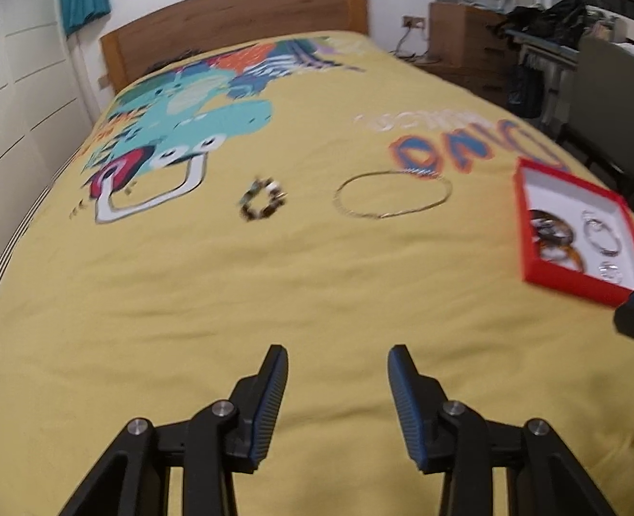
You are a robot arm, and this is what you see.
(1) What depth does the camera see the yellow bedspread seen at (295,288) at?
a. 0.96 m
b. 0.42 m
c. 0.28 m
d. 0.64 m
Solution: c. 0.28 m
(2) whether the point at (327,288) is farther from the viewer than the point at (328,46)
a. Yes
b. No
Solution: b. No
(3) What distance separates the red box seen at (578,283) from the camera?
a. 0.22 m
b. 0.11 m
Solution: a. 0.22 m
(4) The point at (512,368) is how far from the camera?
a. 0.35 m
b. 0.19 m
Solution: b. 0.19 m
(5) Now determine: the point at (366,30) or the point at (139,401), which is farther from the camera?
a. the point at (139,401)
b. the point at (366,30)
Solution: b. the point at (366,30)
(6) Is the point at (146,131) less than 0.3 m away from where the picture was taken?
a. No
b. Yes
Solution: a. No
(7) How far does the point at (339,286) lie from the point of view of this shot?
a. 0.57 m
b. 1.22 m
c. 0.27 m
d. 2.59 m
Solution: c. 0.27 m
(8) what is distance between the point at (328,46) and the red box seen at (578,283)
a. 2.79 m
b. 1.32 m
c. 12.46 m
d. 5.90 m
Solution: b. 1.32 m
